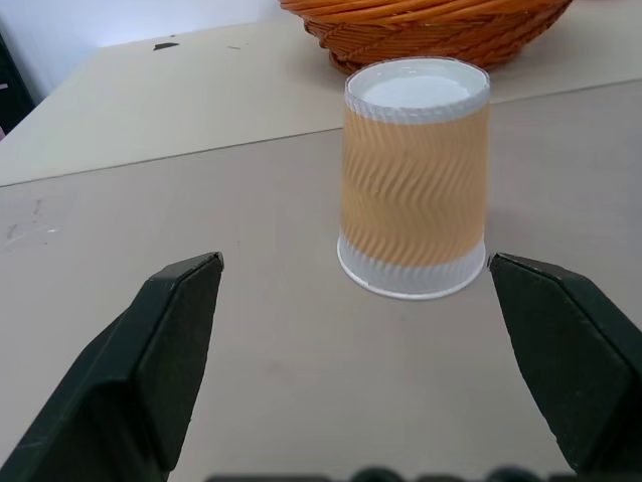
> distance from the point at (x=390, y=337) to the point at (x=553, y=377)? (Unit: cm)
Approximately 8.8cm
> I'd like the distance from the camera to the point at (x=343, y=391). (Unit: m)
Approximately 0.145m
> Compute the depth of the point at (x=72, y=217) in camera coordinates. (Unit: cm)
Approximately 25.8cm
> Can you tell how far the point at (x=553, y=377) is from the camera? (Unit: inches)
Approximately 3.0in
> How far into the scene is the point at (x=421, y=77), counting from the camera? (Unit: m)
Approximately 0.159m
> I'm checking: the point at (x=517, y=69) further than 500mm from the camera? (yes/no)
No
